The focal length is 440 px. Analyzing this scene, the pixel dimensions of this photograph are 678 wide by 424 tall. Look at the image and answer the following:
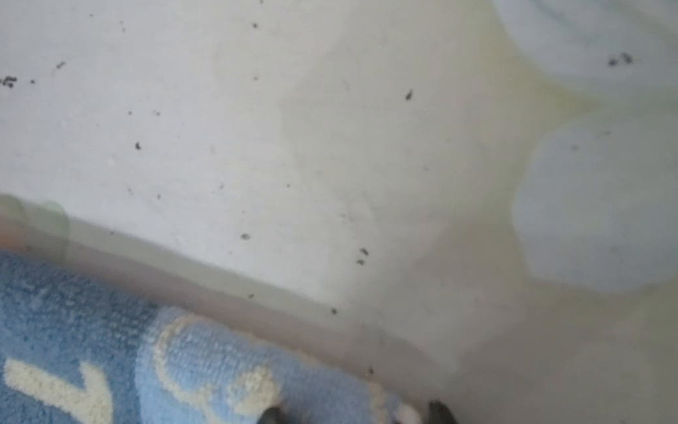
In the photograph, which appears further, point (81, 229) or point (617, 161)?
point (81, 229)

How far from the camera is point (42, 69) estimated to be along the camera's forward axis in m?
0.13

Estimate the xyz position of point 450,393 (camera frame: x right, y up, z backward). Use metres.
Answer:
(0.024, -0.037, -0.098)

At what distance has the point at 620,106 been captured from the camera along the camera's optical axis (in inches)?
3.19

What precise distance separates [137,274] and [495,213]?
0.10m

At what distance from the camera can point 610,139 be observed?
3.23 inches

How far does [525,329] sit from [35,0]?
0.16 meters

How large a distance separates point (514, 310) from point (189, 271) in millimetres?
81

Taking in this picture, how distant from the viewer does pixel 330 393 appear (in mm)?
97

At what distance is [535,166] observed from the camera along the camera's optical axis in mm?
87

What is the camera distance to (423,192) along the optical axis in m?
0.10

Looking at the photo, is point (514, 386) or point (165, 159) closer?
point (514, 386)

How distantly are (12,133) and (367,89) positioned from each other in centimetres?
11.5

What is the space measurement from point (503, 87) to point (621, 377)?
5.7 cm

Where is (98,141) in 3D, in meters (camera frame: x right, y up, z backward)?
(-0.068, 0.019, -0.128)

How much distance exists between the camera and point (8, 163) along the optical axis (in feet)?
0.46

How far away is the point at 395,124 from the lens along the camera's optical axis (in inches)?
3.81

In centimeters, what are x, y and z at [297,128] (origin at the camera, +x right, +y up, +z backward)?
(-1.0, 1.9, -10.5)

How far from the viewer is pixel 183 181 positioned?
0.12m

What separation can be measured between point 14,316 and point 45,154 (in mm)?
44

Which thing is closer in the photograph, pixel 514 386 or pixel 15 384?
pixel 514 386
